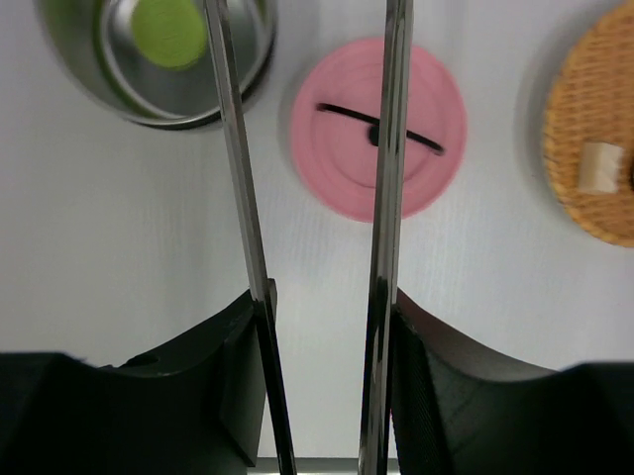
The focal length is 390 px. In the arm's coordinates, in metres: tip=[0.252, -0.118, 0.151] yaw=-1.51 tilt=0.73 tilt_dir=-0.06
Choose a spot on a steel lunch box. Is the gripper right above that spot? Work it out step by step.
Steel lunch box: at (109, 73)
Going straight down, the gripper lands at: (307, 236)
Error right in the image ≈ -0.123 m
Error up in the image ≈ 0.108 m
Image right, in the arm's axes = (cos(yaw), sin(yaw)) = (cos(-1.51), sin(-1.51)) = (0.061, -0.998)
Image up, in the arm's axes = (-sin(yaw), cos(yaw)) = (0.998, 0.061)
Move = error right × image right + error up × image up = -0.123 × (0.061, -0.998) + 0.108 × (0.998, 0.061) = (0.100, 0.129) m
New position = tip + move = (0.252, -0.118) + (0.100, 0.129) = (0.352, 0.011) m
Distance to move = √(0.100² + 0.129²) = 0.163 m
Lined up (within 0.02 m)? 0.163 ≥ 0.02, so no
